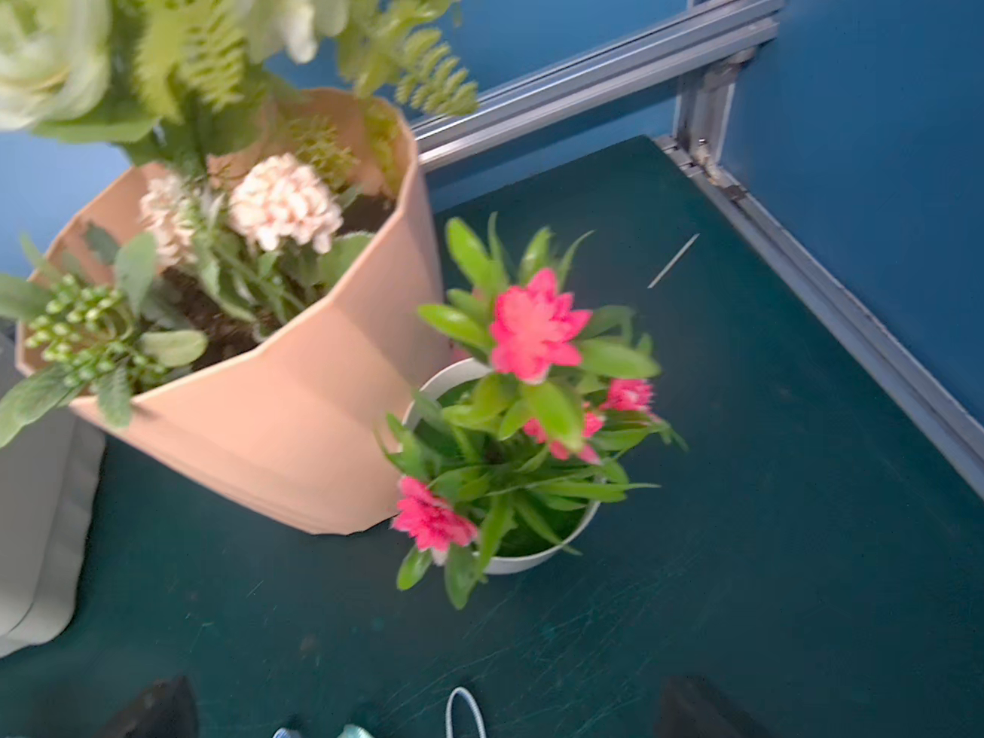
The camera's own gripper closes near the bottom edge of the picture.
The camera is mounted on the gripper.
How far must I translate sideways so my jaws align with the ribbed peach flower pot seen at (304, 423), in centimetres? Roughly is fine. 5 cm left.
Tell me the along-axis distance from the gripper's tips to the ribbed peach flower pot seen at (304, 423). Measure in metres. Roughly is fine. 0.14 m.
